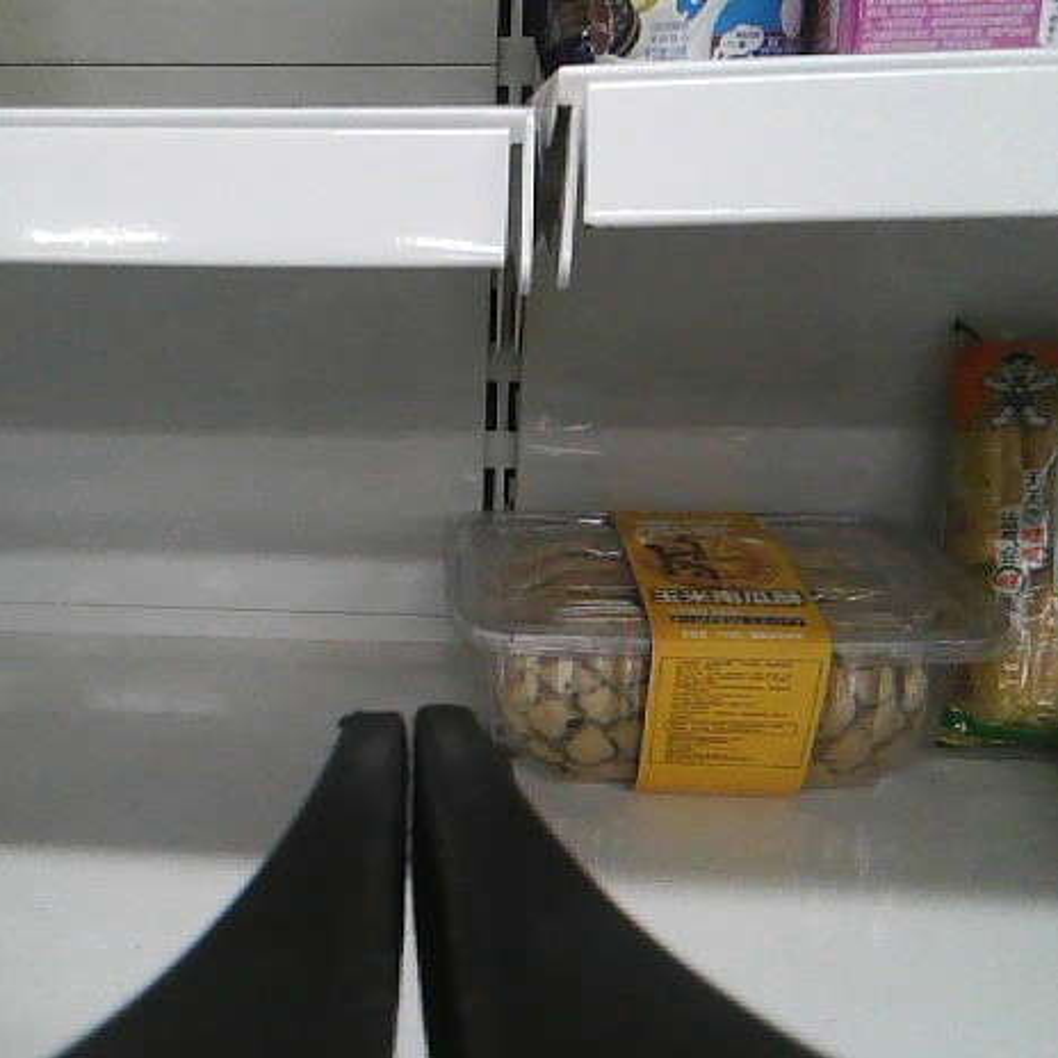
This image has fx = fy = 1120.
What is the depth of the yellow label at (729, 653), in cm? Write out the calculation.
True size ≈ 6.9 cm
Edges: (653, 653), (828, 653)
Size in the image = 828 - 653 = 175 px
Depth = focal length × true size / size in the image = 1120 × 6.9 / 175 = 44.2 cm
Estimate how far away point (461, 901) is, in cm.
8.0
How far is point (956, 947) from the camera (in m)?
0.414
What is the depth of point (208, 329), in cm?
60.1
